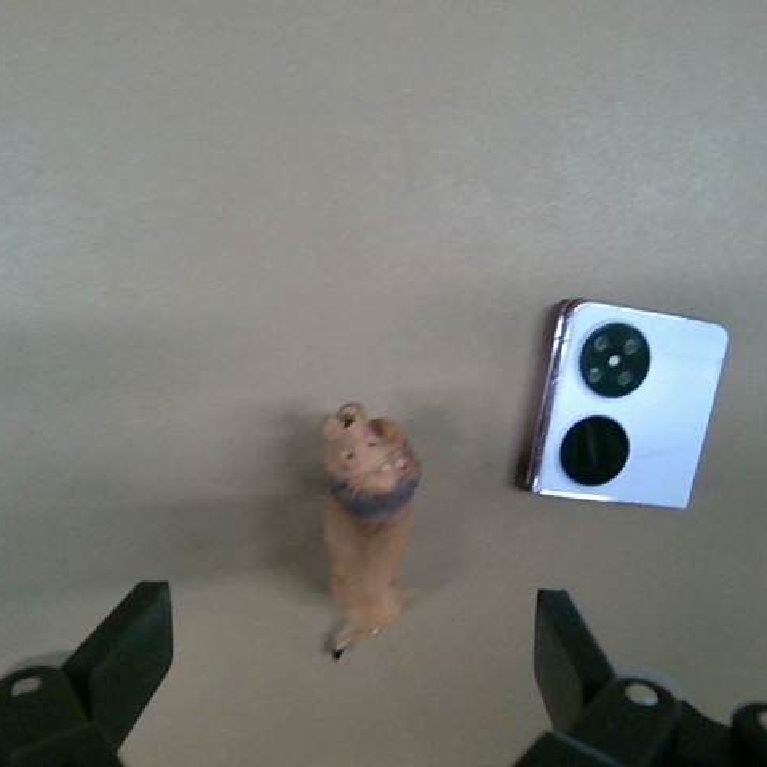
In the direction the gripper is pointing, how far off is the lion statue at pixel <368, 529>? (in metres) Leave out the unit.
0.047

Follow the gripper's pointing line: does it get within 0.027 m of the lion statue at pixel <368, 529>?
yes

